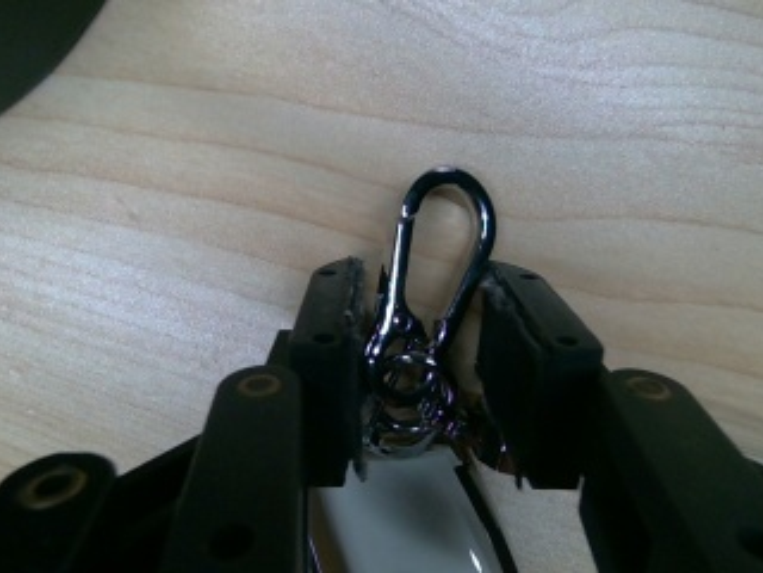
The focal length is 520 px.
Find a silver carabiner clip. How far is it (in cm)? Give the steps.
Location: (413, 387)
Edge pixels: (395, 451), (456, 171)
Size in the image = sqrt((456 - 395)**2 + (451 - 171)**2) = 287 px
True size ~ 5.5 cm
Distance from the camera = focal length * true size / size in the image = 520 * 5.5 / 287 = 10.0 cm
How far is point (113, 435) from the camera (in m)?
0.11
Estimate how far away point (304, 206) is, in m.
0.11
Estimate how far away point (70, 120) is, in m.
0.10
